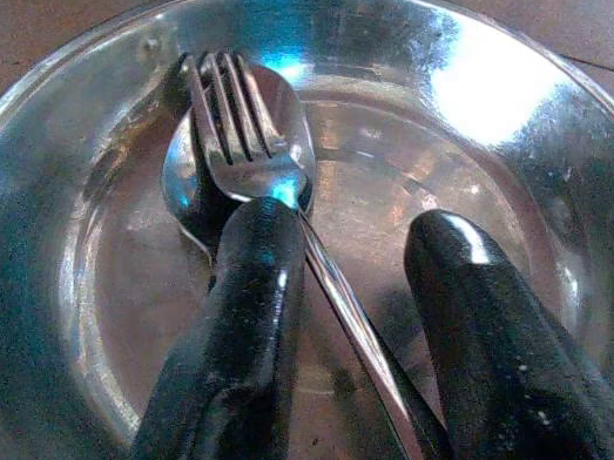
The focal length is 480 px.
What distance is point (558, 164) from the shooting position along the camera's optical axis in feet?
0.462

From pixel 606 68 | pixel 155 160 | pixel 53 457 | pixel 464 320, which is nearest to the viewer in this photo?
pixel 464 320

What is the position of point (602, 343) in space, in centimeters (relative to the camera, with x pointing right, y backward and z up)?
(7.8, -12.1, -3.0)

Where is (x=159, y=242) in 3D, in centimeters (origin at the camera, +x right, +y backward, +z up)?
(-4.1, -13.2, -0.3)

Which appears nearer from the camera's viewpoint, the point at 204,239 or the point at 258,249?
the point at 258,249

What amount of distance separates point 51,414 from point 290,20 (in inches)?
4.94

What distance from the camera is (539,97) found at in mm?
142

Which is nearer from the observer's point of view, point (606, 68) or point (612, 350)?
point (612, 350)

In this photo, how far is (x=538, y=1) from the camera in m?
0.198

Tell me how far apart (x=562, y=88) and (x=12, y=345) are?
0.160 metres

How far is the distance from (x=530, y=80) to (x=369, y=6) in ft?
0.184

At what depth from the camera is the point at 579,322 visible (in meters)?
0.127

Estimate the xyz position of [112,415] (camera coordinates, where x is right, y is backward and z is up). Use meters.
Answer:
(-0.043, -0.108, -0.041)

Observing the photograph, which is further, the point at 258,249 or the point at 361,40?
the point at 361,40

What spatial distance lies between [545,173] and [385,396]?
0.310 feet

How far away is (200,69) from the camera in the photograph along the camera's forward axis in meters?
0.139

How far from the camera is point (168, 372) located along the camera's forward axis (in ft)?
0.206

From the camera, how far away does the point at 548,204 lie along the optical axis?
0.464 feet

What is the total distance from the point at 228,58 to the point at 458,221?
86 millimetres

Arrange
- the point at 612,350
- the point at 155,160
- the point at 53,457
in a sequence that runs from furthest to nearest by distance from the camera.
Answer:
the point at 155,160
the point at 612,350
the point at 53,457

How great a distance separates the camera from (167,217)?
0.135 metres

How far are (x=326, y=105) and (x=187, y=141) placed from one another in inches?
2.03

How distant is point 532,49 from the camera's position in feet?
0.463
